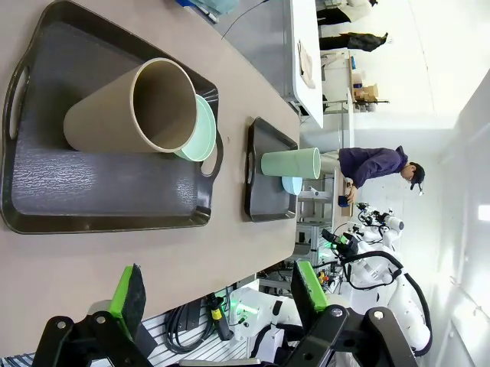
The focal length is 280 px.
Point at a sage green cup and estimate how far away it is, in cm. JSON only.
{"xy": [302, 162], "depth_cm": 72.8}
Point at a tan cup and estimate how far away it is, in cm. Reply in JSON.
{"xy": [143, 112], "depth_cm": 31.2}
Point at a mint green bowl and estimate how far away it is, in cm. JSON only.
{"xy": [200, 147], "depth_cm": 46.9}
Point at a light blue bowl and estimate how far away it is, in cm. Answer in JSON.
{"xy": [289, 185], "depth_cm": 91.9}
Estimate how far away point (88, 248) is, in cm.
33.6
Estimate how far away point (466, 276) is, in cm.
263.1
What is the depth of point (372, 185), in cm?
410.0
